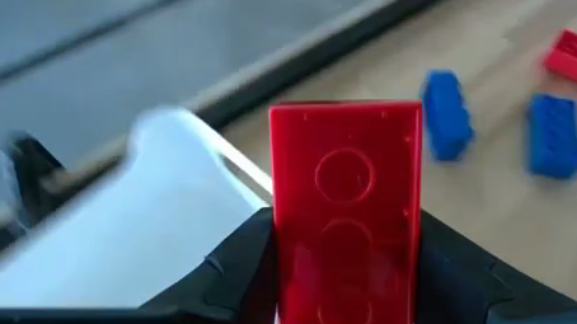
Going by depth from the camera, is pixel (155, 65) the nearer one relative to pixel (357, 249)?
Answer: nope
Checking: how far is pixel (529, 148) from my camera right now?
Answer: 0.309 m
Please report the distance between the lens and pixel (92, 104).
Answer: 1.524 m
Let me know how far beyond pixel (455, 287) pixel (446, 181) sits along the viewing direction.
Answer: 0.235 m
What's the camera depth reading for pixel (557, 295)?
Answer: 0.063 m
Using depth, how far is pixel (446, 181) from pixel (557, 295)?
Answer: 0.253 m
